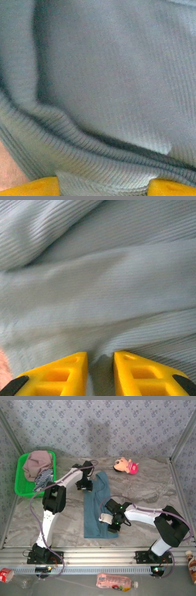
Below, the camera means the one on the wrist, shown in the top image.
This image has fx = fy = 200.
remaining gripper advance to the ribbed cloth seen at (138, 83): 0.8 cm
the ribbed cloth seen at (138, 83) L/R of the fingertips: Right
